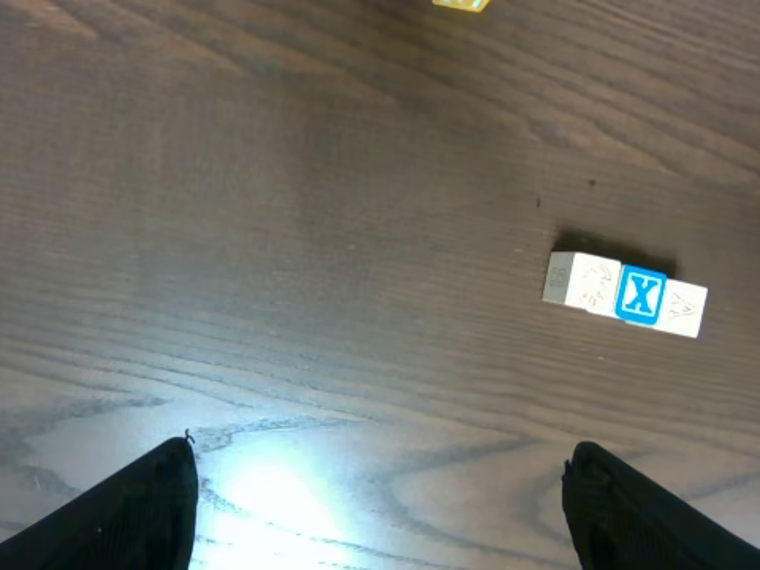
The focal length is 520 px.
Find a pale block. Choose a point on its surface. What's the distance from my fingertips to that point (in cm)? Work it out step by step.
Where the fingertips would meet: pixel (377, 468), depth ≈ 9.5 cm
Pale block: pixel (683, 306), depth ≈ 29.8 cm
Ahead = object depth − fingertip depth = 29.8 − 9.5 = 20.3 cm
Right of the fingertips ≈ 17.6 cm
Down from the fingertips ≈ -2.2 cm
Straight-line distance = √(ahead² + right² + down²) = √(20.3² + 17.6² + (-2.2)²) = 27.0 cm
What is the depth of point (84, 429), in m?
0.270
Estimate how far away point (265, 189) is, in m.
0.281
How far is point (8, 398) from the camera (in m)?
0.263
